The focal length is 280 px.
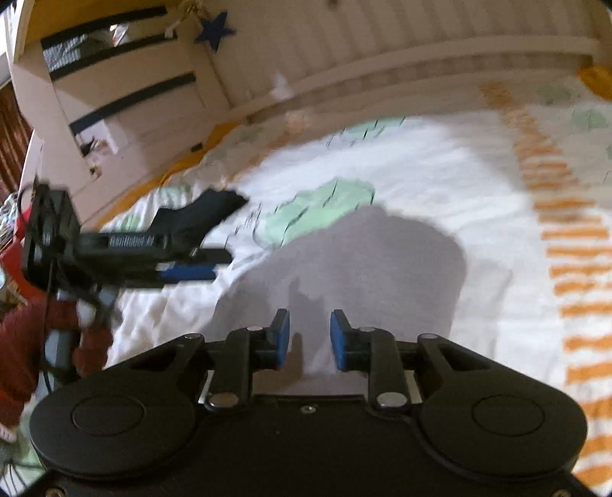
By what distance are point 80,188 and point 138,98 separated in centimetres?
48.8

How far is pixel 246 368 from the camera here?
71mm

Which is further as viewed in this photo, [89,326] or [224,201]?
[224,201]

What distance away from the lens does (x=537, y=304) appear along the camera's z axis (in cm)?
18.1

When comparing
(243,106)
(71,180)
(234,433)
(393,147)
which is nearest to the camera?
(234,433)

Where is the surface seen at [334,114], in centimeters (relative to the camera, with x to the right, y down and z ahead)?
(10.4, -57.8, 109.7)

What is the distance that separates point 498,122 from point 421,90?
503 mm

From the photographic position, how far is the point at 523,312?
18.3 centimetres

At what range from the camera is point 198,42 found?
1128 mm

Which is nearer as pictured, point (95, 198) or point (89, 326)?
point (89, 326)

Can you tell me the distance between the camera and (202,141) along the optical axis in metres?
1.27

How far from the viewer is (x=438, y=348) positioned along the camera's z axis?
3.14 inches

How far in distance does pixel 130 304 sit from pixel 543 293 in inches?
24.37

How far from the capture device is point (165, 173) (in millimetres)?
1077

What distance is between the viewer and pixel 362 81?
1.04 metres

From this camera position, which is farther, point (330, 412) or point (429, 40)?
point (429, 40)

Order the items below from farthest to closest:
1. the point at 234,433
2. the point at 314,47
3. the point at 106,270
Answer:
1. the point at 314,47
2. the point at 106,270
3. the point at 234,433

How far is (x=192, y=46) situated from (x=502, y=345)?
168.4 cm

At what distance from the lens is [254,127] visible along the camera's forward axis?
1.28 m

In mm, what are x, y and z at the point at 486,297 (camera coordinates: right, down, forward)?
(155, 40, 213)

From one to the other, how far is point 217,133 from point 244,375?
144.6 cm

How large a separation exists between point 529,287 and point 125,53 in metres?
1.56

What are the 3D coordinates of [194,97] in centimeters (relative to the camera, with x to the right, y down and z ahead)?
(-58.6, -78.4, 121.2)
